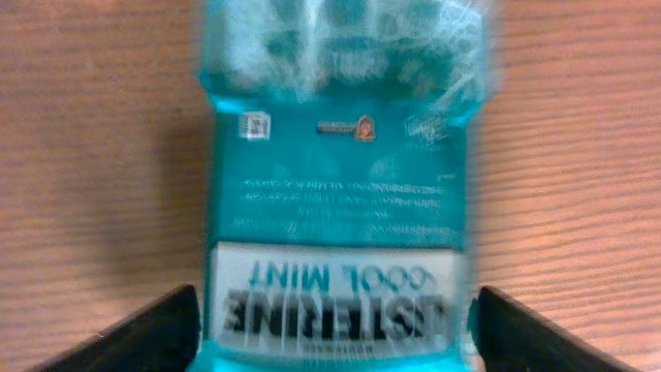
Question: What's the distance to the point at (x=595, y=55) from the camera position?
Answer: 0.127 meters

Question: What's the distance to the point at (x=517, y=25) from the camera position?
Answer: 0.123 meters

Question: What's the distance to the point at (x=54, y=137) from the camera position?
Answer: 0.103 meters

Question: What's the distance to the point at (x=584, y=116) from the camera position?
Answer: 0.128 meters

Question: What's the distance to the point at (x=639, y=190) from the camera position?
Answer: 0.133 meters

